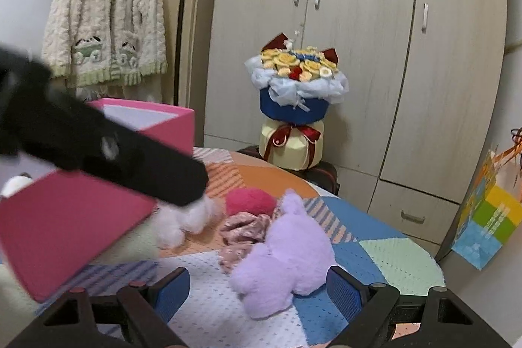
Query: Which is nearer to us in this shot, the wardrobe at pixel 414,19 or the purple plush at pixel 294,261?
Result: purple plush
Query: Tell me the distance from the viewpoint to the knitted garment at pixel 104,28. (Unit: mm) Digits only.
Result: 779
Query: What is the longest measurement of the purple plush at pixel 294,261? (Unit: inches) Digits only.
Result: 4.0
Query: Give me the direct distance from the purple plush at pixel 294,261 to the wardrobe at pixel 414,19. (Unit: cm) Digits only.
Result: 88.4
